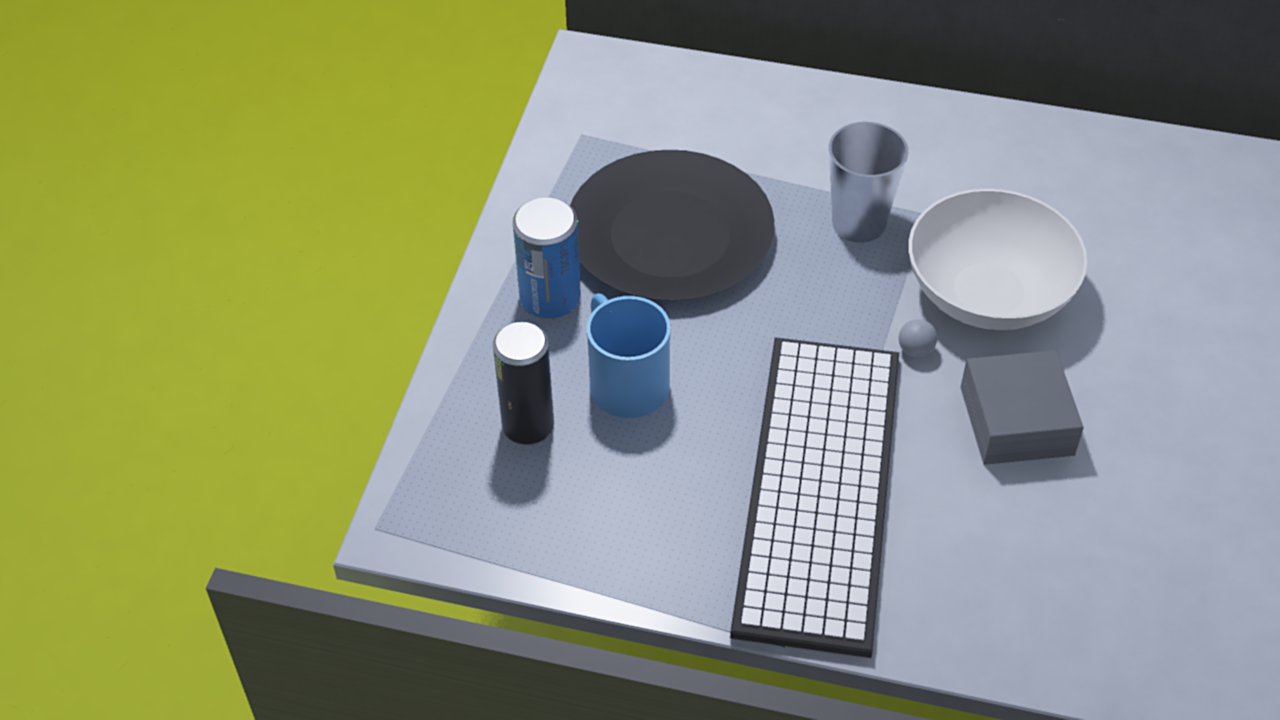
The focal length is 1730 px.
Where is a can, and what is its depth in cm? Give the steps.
Position in the image: (524, 383)
Edge pixels: (497, 385), (550, 381)
Size in the image = √((550 − 497)² + (385 − 381)²) = 53 px
Actual size ≈ 5.1 cm
Depth = focal length × actual size / size in the image = 1730 × 5.1 / 53 = 166.5 cm
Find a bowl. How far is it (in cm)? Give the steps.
Position in the image: (996, 258)
Edge pixels: (910, 259), (1086, 259)
Size in the image = 1086 − 910 = 176 px
Actual size ≈ 18.3 cm
Depth = focal length × actual size / size in the image = 1730 × 18.3 / 176 = 179.9 cm
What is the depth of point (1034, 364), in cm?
173.3
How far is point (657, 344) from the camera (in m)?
1.765
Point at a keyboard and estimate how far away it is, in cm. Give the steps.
Position in the image: (818, 499)
Edge pixels: (752, 488), (885, 505)
Size in the image = √((885 − 752)² + (505 − 488)²) = 134 px
Actual size ≈ 12.9 cm
Depth = focal length × actual size / size in the image = 1730 × 12.9 / 134 = 166.5 cm
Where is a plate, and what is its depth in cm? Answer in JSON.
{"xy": [672, 224], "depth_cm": 191.8}
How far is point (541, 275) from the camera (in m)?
1.780
